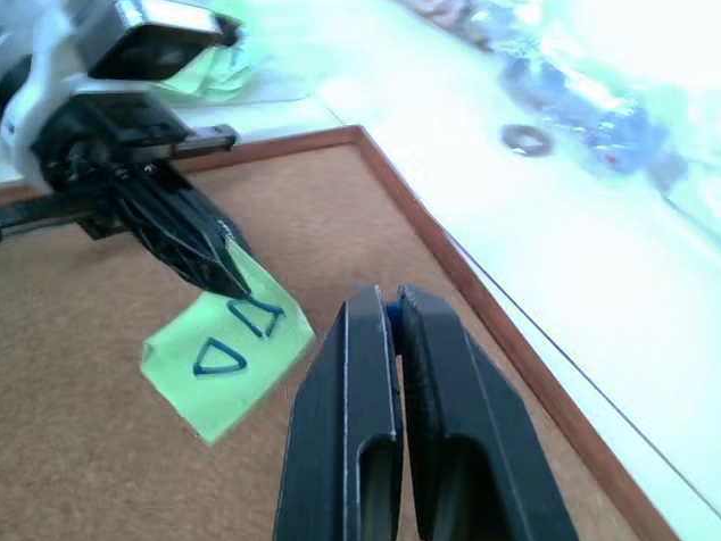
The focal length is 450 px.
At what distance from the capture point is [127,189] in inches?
7.15

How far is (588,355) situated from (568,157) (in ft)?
0.713

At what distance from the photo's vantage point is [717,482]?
9.51 inches

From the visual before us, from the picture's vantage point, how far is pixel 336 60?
44.8 cm

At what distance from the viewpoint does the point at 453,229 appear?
0.323 meters

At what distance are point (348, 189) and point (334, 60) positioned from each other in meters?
0.199

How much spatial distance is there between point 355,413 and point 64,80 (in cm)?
17.7

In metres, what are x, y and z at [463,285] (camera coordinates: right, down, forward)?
(0.065, 0.010, 0.284)

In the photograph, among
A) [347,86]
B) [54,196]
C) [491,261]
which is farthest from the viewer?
[347,86]

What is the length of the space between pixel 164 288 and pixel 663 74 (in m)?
0.456

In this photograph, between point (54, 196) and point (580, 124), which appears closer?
point (54, 196)

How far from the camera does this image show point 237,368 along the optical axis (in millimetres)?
178

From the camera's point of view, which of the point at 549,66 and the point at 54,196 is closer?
the point at 54,196

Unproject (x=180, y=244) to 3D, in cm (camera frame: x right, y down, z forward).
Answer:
(-7.3, -1.0, 17.9)

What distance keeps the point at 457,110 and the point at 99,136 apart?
13.41 inches

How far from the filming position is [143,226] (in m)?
0.182

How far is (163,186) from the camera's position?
189 mm

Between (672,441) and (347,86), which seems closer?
(672,441)

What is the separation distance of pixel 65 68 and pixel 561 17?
1.485 ft

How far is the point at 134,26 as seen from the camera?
0.144 metres

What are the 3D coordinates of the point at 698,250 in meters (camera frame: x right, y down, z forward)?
(0.279, -0.016, 0.370)

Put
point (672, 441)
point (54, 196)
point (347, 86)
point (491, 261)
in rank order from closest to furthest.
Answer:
point (54, 196), point (672, 441), point (491, 261), point (347, 86)

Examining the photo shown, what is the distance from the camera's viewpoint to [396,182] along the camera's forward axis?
0.327 metres
